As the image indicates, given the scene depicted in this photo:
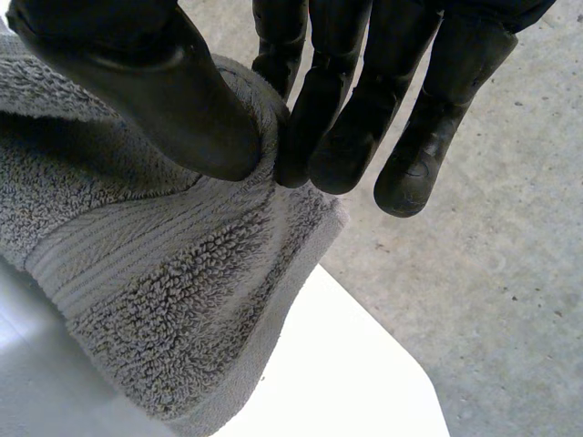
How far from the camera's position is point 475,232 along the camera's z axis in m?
0.64

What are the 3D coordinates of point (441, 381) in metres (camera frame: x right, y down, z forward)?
(0.291, 0.317, 0.677)

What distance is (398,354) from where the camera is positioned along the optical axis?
64.3 centimetres

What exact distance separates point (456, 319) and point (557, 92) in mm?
424

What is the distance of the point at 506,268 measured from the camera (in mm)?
633

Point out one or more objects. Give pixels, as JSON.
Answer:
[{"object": "thick cloth", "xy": [165, 301]}]

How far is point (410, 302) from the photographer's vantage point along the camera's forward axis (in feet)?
2.21

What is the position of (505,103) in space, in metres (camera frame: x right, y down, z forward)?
(0.370, -0.192, 0.607)

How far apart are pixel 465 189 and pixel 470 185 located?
0.036ft

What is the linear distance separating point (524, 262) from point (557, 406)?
269 mm

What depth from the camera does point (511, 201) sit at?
24.41 inches

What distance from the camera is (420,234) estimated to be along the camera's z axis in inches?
25.91

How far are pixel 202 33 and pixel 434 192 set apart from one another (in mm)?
541

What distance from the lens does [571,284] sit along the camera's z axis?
0.61m

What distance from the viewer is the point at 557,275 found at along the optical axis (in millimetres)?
617
